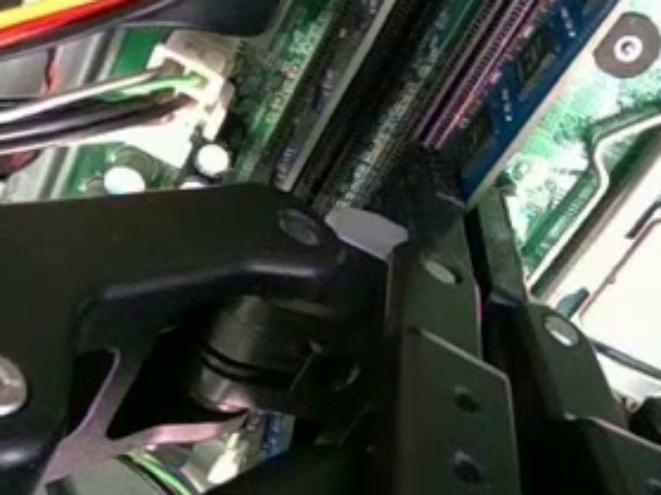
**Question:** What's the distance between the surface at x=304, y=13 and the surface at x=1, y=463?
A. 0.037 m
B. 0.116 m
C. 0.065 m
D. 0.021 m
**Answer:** B. 0.116 m

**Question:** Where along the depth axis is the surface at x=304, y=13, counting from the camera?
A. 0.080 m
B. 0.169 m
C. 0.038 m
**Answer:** B. 0.169 m

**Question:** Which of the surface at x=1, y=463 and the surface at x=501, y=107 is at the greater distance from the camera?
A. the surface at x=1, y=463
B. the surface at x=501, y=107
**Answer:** B. the surface at x=501, y=107

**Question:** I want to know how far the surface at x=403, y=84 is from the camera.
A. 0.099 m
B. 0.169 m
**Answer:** B. 0.169 m

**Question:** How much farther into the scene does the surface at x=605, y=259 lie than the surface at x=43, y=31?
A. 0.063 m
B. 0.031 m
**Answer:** A. 0.063 m

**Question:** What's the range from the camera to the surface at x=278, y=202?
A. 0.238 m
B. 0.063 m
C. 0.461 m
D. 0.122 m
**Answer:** D. 0.122 m

